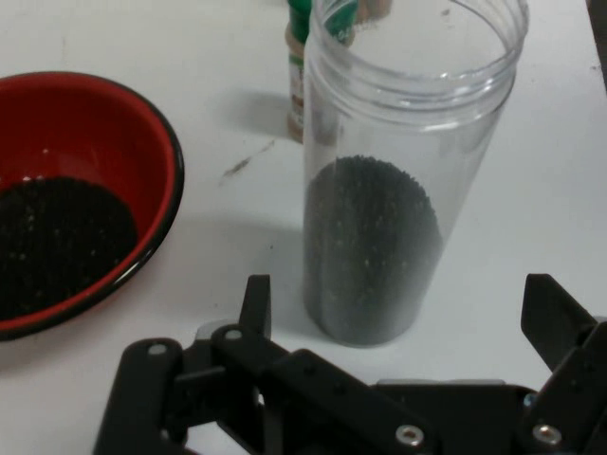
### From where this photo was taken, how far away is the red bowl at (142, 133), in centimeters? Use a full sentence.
The red bowl at (142, 133) appears at a camera distance of 30.6 cm.

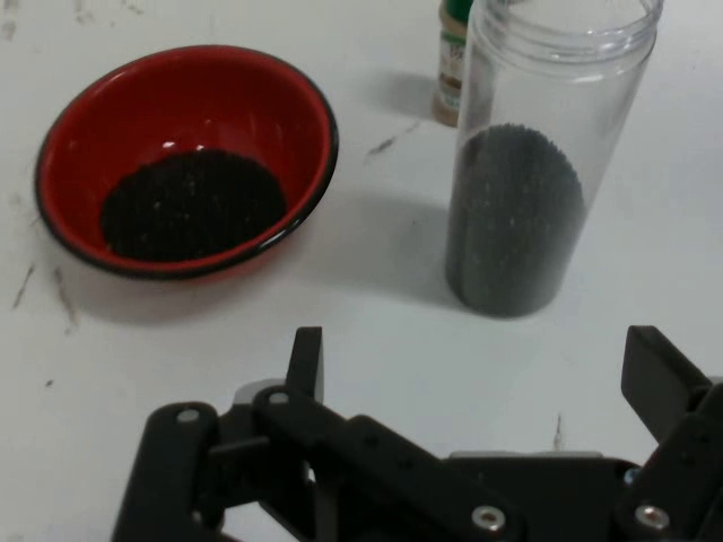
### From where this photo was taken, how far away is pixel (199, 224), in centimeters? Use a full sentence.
Pixel (199, 224) appears at a camera distance of 38.0 cm.

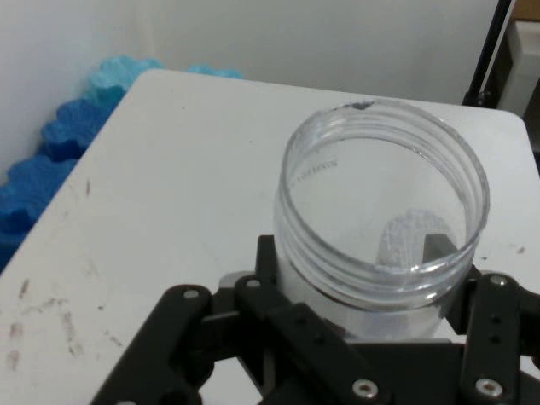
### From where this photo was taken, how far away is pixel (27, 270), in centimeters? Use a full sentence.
Pixel (27, 270) appears at a camera distance of 55.6 cm.

